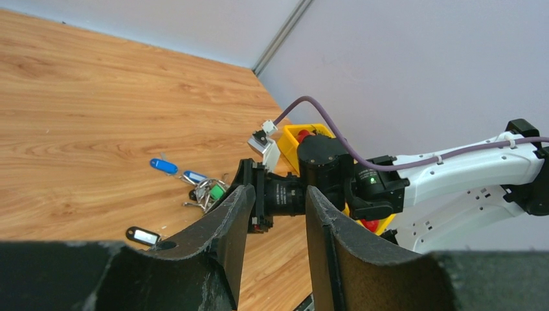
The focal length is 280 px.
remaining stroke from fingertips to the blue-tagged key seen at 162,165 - 0.217 meters
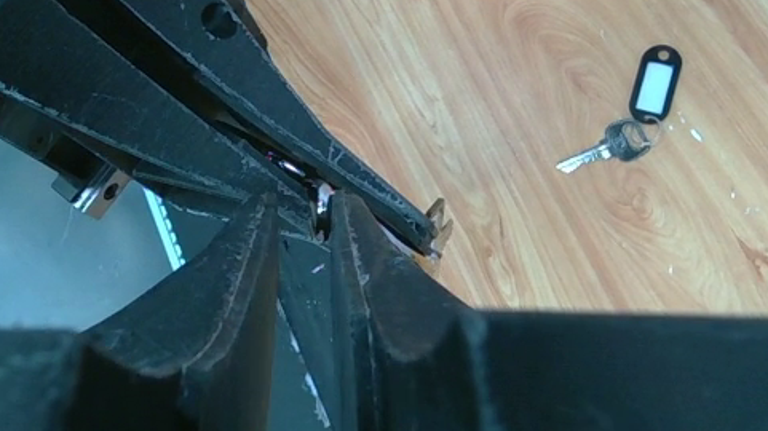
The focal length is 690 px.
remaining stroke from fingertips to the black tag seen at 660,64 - 0.204 meters
